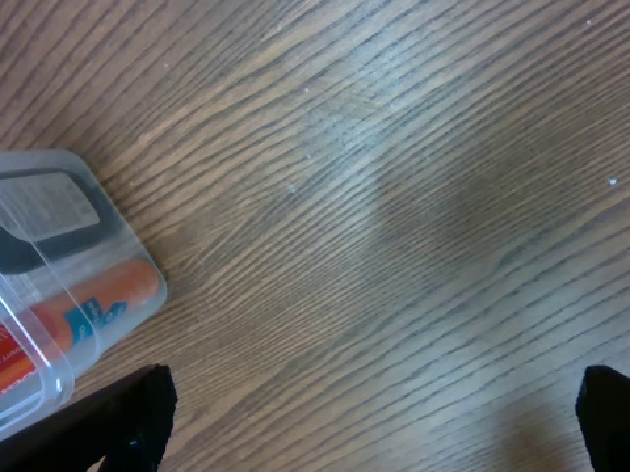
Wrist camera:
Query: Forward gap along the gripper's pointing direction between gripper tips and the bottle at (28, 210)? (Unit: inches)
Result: 4.6 in
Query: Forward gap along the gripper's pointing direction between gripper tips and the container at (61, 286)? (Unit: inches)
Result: 3.8 in
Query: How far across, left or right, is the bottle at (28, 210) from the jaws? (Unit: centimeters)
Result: left by 16.7 cm
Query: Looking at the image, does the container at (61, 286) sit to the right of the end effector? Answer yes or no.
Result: no
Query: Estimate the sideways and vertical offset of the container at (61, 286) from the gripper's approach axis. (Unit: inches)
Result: left by 5.7 in, down by 1.3 in
